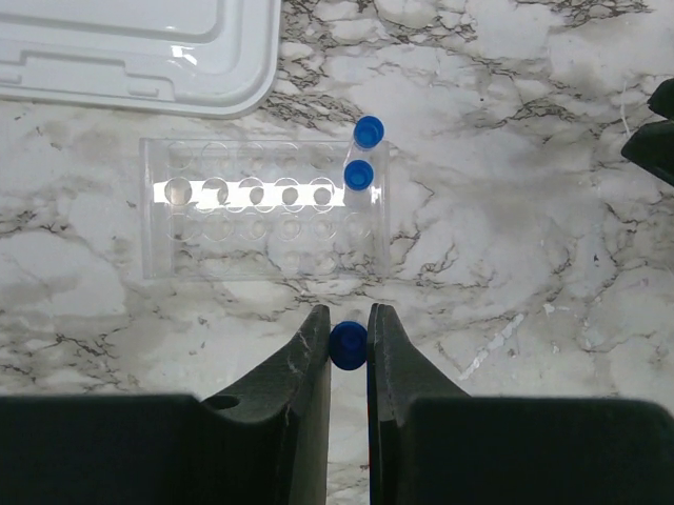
Need depth of the point at column 451, row 72 from the camera. Answer in centimetres. Number only. 28.4
Determine the distance from the point at column 658, row 49 to the point at column 451, row 72. Answer in centimetres. Number only. 14.4
How far is the point at column 106, row 380 from the point at column 372, row 62? Answer in centimetres. Number only. 25.3
